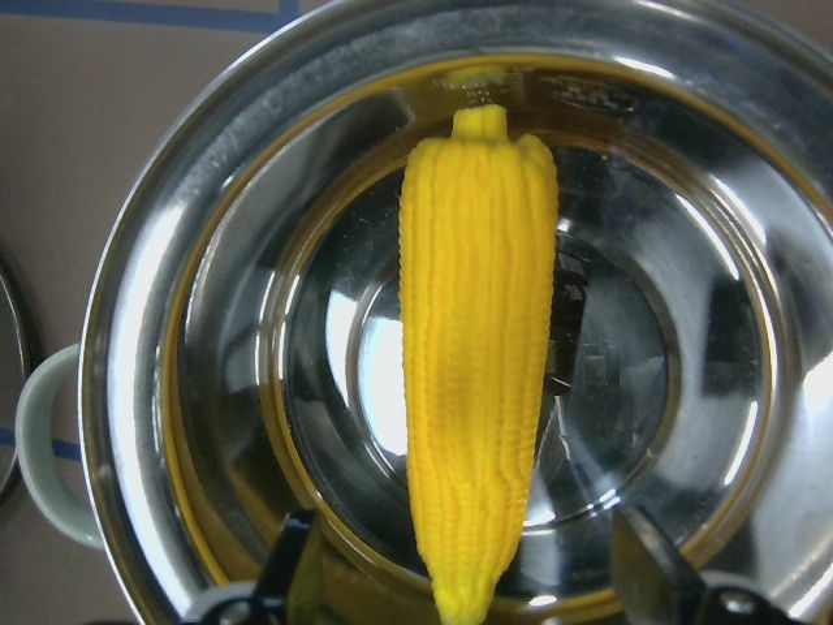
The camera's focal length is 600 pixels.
gripper lateral delta to the corn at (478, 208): 0.005m to the right
the corn depth along approach from fingertips: 0.027m
